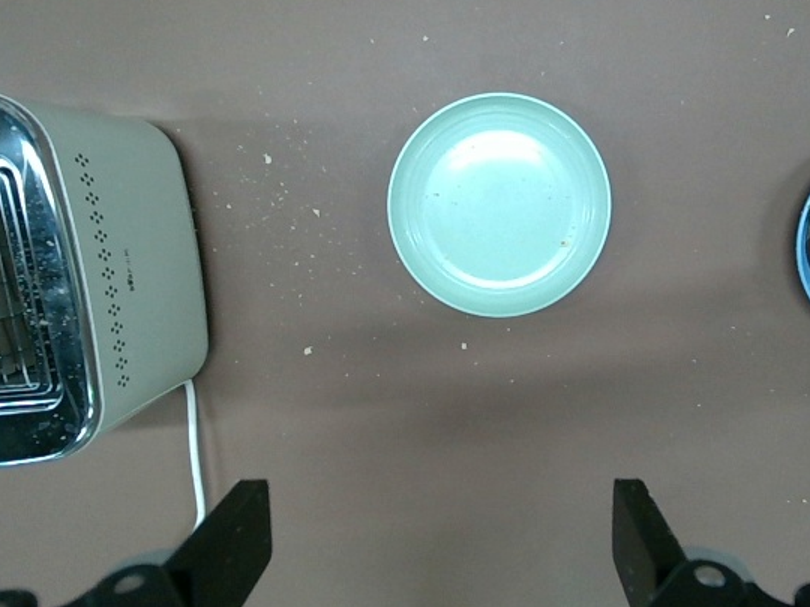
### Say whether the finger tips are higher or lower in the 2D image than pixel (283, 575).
Higher.

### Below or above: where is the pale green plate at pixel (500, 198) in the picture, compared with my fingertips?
Above.

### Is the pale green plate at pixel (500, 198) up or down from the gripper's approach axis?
Up.

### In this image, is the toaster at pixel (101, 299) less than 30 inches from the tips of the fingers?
Yep.

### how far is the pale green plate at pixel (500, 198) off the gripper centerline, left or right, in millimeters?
28 millimeters to the right.

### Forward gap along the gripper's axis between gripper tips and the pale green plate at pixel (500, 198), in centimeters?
Roughly 37.3 centimeters.

